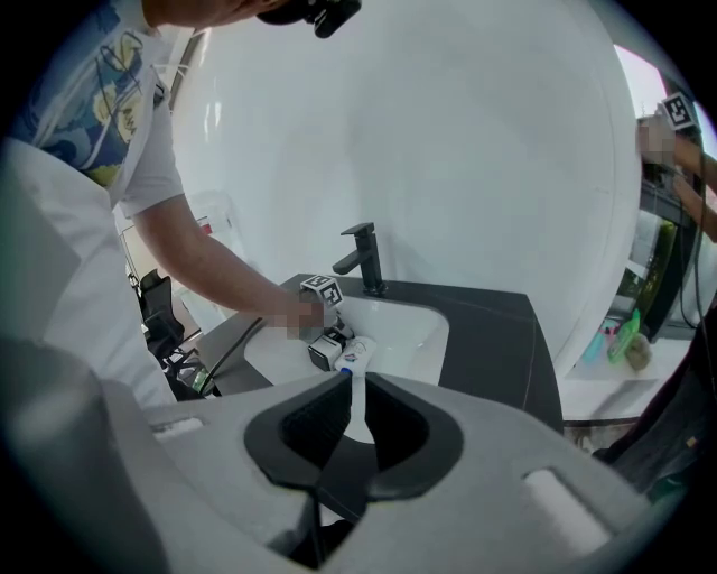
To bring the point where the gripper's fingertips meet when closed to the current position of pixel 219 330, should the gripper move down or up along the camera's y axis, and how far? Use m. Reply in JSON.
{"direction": "down", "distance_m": 0.079}

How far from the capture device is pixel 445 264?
40.1 cm

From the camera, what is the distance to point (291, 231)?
61.3cm

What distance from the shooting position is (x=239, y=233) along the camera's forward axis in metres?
0.823

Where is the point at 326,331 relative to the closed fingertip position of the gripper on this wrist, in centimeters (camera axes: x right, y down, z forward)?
(-7.8, 5.9, 31.2)

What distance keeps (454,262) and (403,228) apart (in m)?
0.154

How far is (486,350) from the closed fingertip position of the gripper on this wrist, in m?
0.260

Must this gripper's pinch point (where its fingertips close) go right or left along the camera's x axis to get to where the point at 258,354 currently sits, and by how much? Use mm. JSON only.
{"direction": "left", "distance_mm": 237}

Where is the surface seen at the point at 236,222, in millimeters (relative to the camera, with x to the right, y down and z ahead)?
(-682, -358, 785)

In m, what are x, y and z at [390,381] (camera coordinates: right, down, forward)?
(0.017, 0.053, 0.087)

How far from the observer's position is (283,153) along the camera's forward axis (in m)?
0.457

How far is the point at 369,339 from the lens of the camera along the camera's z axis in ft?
1.498

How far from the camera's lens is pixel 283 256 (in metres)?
0.707

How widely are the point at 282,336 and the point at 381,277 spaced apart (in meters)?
0.317

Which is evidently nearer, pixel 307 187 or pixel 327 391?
pixel 327 391

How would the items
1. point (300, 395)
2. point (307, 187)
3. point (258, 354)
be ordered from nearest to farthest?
point (300, 395) → point (258, 354) → point (307, 187)

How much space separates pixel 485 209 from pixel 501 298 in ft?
0.674

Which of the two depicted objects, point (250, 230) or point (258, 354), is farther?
point (250, 230)

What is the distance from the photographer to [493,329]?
0.267 m

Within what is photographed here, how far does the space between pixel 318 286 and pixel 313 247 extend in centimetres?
27.9

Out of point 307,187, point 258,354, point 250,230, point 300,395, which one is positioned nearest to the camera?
point 300,395

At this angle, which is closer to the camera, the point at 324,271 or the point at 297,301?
the point at 297,301

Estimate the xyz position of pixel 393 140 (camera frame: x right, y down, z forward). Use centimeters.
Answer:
(7.8, -34.1, 31.8)

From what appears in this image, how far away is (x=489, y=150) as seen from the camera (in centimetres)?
23.6

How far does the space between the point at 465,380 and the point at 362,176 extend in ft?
1.606

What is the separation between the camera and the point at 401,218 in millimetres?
404

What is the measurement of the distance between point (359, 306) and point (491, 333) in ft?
1.052
